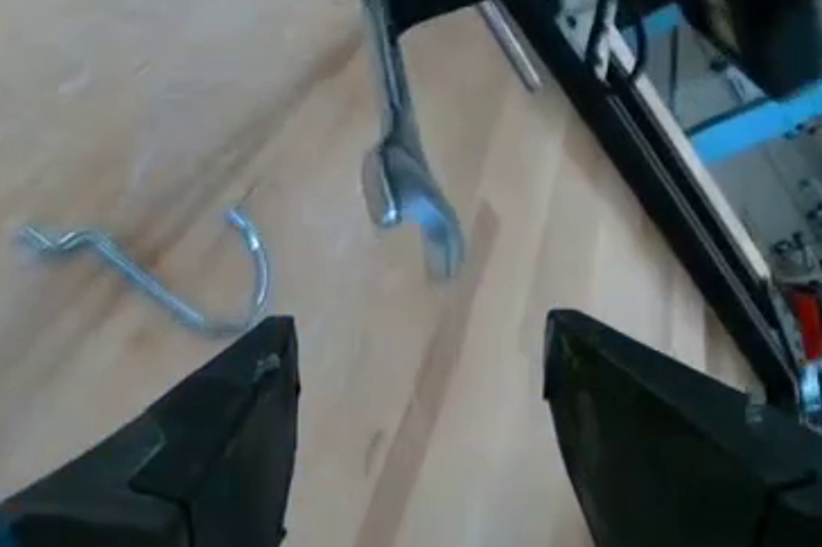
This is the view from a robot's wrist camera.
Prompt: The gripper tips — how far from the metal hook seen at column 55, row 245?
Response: About 10.9 centimetres.

